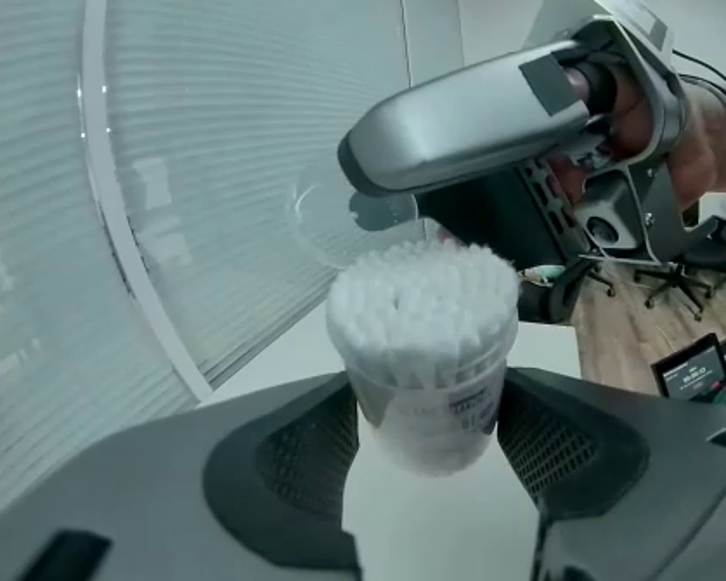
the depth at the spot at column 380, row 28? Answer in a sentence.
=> From the lens, the spot at column 380, row 28 is about 667mm away.
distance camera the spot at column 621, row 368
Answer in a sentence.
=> From where the picture was taken, the spot at column 621, row 368 is about 941mm away.
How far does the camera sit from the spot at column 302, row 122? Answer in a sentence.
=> In this image, the depth of the spot at column 302, row 122 is roughly 562mm.
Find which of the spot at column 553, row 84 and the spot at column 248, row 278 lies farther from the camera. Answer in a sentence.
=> Comparing the spot at column 248, row 278 and the spot at column 553, row 84, the more distant object is the spot at column 248, row 278.
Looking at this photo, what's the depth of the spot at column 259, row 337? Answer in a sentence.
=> The estimated depth of the spot at column 259, row 337 from the camera is 592mm.
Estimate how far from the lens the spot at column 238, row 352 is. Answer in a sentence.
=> Relative to the camera, the spot at column 238, row 352 sits at a depth of 552mm.
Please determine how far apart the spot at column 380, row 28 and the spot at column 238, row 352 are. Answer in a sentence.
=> distance from the spot at column 380, row 28 to the spot at column 238, row 352 is roughly 1104mm
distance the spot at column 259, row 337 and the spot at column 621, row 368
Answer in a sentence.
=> As the crow flies, the spot at column 259, row 337 to the spot at column 621, row 368 is 1593mm.
